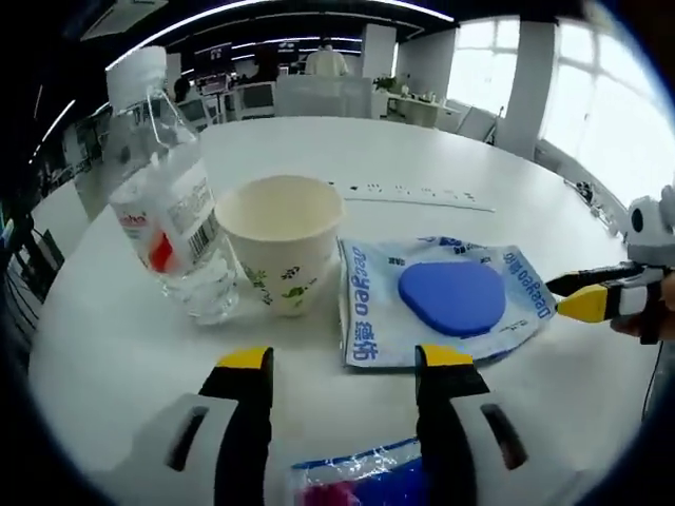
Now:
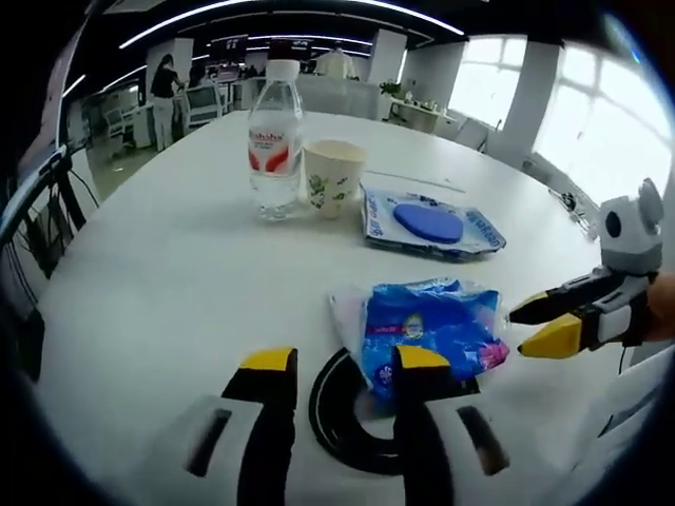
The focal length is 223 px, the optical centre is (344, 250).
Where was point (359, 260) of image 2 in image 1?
[337, 403]
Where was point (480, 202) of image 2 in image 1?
[513, 224]
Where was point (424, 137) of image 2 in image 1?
[427, 133]
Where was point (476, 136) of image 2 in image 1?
[480, 127]
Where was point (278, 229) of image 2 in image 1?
[214, 341]
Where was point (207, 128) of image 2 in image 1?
hidden
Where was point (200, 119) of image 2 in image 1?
hidden
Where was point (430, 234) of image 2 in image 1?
[461, 327]
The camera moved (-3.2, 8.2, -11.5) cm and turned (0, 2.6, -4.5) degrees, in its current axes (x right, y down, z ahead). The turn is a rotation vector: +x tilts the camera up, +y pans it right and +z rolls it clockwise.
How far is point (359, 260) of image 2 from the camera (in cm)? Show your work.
Match in image 1: (337, 403)
Lens distortion: too large to triangulate
Estimated depth: about 22.7 cm
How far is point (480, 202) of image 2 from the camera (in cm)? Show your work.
Match in image 1: (513, 224)
Lens distortion: too large to triangulate
Estimated depth: about 40.8 cm
